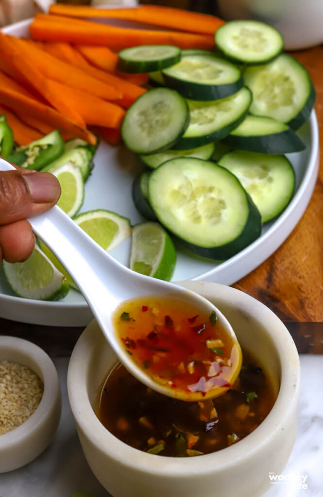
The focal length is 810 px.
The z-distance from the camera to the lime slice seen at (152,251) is 42.4 cm.
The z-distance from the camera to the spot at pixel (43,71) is 52.0 cm.
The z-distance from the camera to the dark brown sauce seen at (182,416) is 33.7 cm.
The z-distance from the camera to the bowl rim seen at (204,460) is 30.4 cm.
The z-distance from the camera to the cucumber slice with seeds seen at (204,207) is 43.1 cm.
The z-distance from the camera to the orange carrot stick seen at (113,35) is 54.4 cm.
